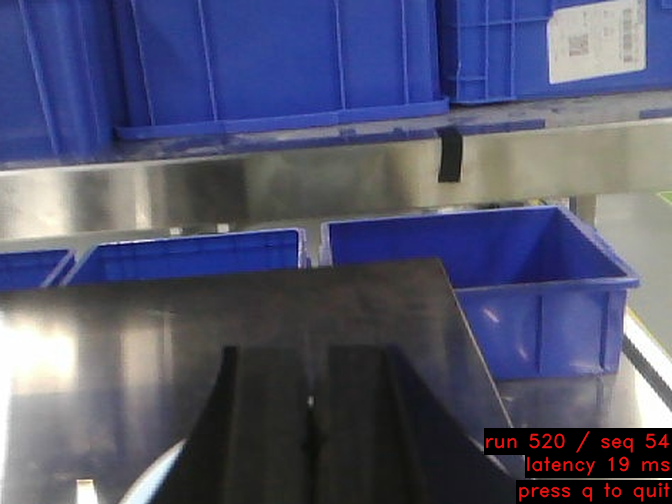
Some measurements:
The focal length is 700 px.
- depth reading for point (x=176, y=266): 143.4 centimeters
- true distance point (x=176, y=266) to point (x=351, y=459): 137.9 centimeters
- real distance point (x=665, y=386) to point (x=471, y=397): 84.4 centimeters
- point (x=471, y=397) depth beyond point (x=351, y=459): 33.0 centimeters
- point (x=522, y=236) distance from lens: 150.1 centimeters
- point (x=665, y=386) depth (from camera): 114.2 centimeters
